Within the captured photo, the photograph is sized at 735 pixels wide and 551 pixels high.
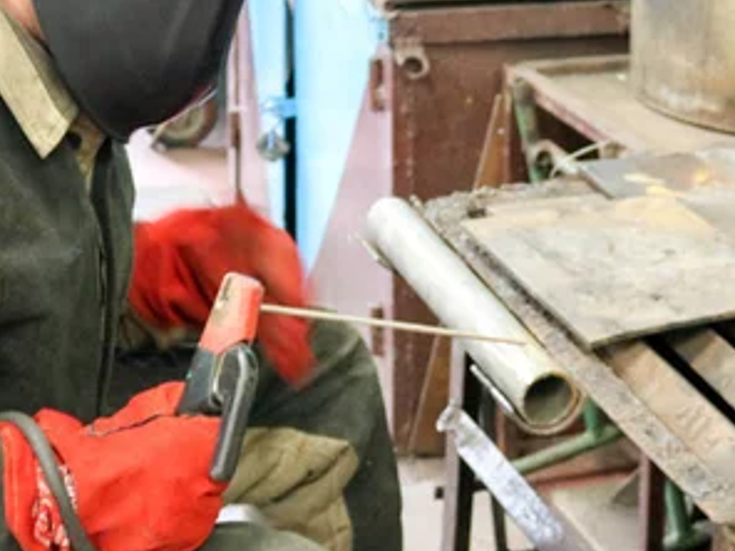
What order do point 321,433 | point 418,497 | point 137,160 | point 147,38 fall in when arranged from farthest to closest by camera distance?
point 137,160 → point 418,497 → point 321,433 → point 147,38

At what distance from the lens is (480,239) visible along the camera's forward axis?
1690mm

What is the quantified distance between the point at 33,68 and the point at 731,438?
662mm

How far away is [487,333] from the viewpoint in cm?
150

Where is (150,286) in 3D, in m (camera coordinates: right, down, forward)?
(-0.23, 0.01, 1.78)

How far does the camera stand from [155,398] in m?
1.49

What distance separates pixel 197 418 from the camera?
143cm

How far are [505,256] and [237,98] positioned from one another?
1.94 m

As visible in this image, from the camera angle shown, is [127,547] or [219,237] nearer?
[127,547]

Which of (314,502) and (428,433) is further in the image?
(428,433)

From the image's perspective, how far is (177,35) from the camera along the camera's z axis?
4.61ft

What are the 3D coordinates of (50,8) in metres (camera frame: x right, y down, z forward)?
(-0.26, -0.22, 1.38)

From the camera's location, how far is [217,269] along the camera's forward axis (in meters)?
1.77

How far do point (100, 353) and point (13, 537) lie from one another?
0.90 ft

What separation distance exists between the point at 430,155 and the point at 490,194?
0.80 meters

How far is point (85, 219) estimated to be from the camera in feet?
4.96

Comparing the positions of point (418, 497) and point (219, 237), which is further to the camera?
point (418, 497)

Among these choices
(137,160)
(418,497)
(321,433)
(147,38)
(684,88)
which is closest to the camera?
(147,38)

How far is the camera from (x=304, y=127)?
120 inches

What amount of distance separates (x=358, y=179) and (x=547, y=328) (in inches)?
48.8

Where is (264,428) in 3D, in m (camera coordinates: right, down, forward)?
(-0.11, 0.16, 1.73)

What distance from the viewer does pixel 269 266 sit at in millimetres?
1747

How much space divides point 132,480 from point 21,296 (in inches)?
7.6
